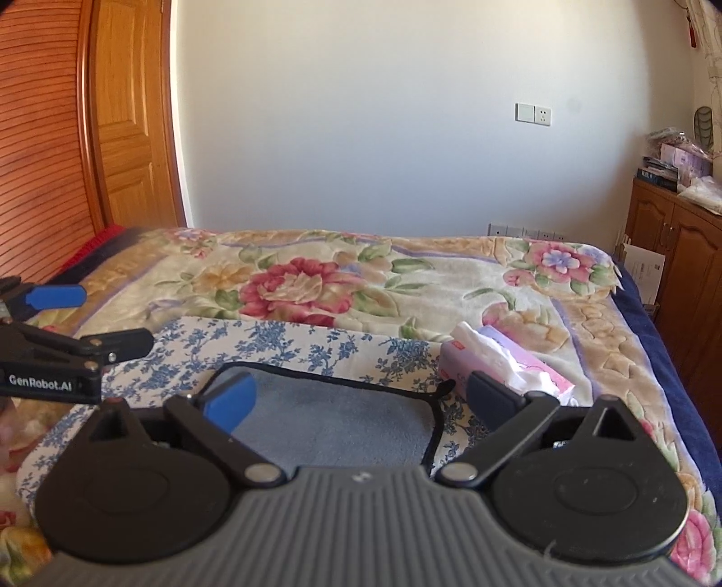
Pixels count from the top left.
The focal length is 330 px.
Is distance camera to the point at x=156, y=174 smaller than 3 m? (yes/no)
Yes

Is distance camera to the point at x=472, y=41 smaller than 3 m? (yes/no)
Yes

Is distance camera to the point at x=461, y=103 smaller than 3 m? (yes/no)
Yes

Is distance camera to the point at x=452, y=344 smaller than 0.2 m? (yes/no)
No

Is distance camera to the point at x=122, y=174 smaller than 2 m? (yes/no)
Yes

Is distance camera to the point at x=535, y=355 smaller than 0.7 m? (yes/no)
Yes

